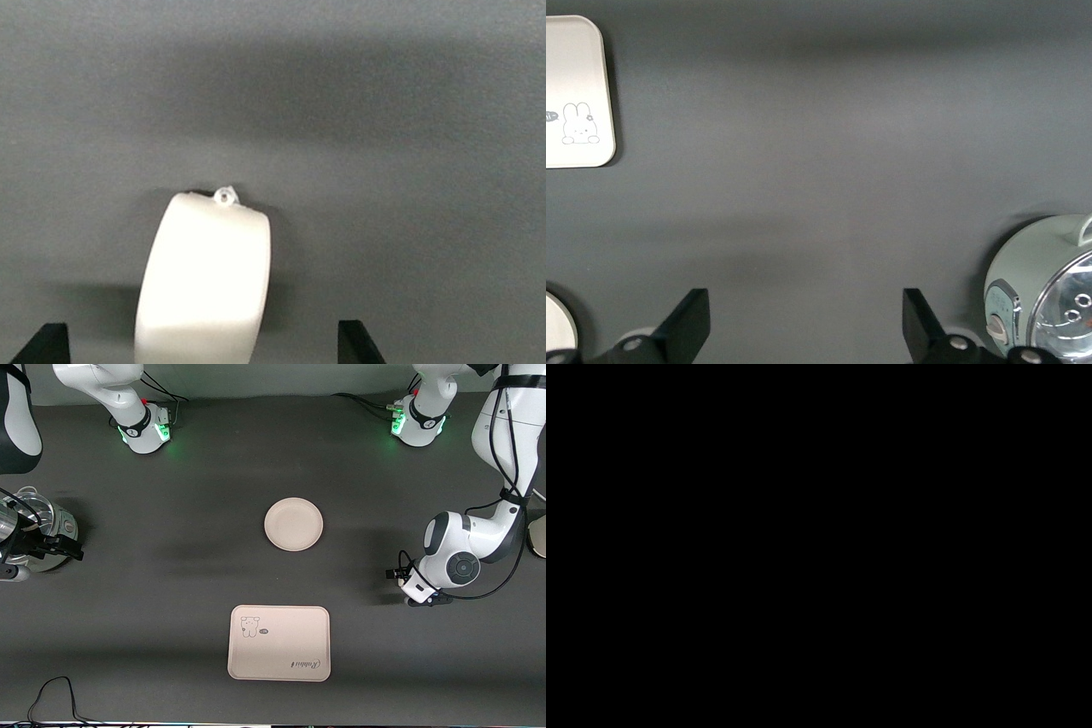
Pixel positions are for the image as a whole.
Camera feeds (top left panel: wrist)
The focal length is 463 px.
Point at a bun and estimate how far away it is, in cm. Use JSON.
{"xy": [202, 292], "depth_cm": 13.8}
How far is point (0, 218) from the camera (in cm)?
16.1
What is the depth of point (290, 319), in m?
0.18
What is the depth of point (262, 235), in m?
0.14
